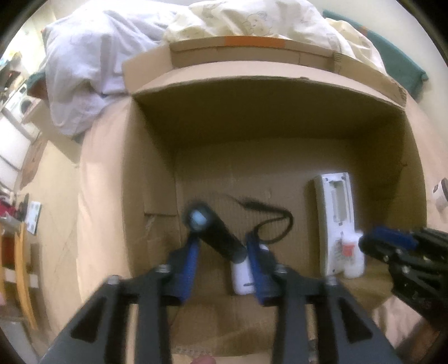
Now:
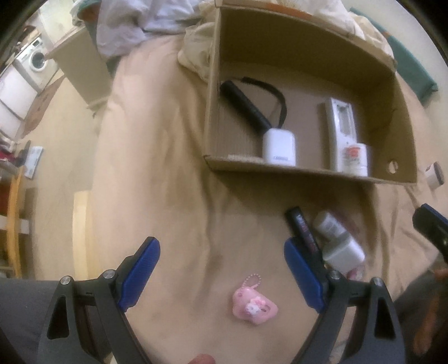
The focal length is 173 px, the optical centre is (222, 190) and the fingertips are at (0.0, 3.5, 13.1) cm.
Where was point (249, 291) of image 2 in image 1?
out of view
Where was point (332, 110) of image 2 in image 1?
[323, 192]
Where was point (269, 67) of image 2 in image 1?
[236, 144]
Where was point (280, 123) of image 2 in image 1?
[256, 230]
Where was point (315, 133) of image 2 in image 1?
[301, 229]
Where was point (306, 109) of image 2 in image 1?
[290, 195]
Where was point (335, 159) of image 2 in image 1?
[325, 263]
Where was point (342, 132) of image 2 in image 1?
[336, 220]
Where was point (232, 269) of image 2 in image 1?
out of view
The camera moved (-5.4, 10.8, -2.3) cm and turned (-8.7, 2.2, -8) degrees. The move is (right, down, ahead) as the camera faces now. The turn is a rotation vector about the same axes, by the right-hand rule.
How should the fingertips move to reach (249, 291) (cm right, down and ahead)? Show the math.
Same point in image 1: out of view, so can't triangulate
Estimated depth ≈ 15.7 cm
Right of the camera ≈ 2.9 cm
Down from the camera ≈ 10.6 cm
Offset = (right, down, depth) - fingertips = (2.9, 10.6, 15.7) - (0.0, 3.5, 13.1) = (2.9, 7.1, 2.6) cm
Is that point where the fingertips would close? no
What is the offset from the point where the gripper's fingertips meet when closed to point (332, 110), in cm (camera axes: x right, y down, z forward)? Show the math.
Same point in image 1: (323, 192)
Lens distortion: too large to triangulate
Estimated depth ≈ 19.3 cm
Right of the camera ≈ 15.9 cm
Down from the camera ≈ -11.5 cm
Offset = (right, down, depth) - fingertips = (15.9, -11.5, 19.3) - (0.0, 3.5, 13.1) = (15.9, -15.0, 6.2) cm
Is that point where the fingertips would close? no
